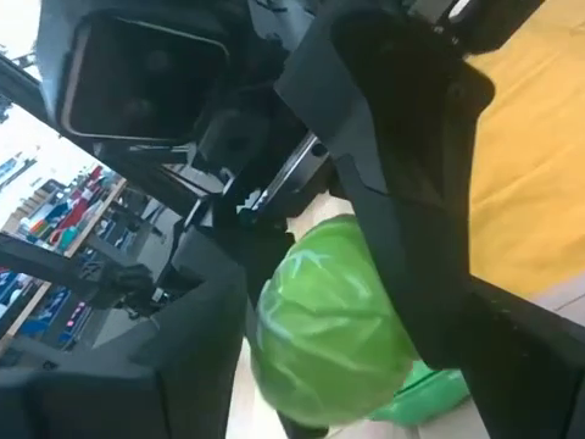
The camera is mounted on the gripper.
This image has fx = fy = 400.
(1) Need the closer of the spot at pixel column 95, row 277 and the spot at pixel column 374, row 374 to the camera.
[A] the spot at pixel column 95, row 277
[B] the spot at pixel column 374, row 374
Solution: B
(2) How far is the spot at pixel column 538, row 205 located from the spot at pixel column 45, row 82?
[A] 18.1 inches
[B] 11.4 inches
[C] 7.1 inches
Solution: B
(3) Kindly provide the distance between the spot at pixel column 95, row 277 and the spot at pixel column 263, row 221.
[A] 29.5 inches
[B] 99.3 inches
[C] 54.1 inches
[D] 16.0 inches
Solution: A
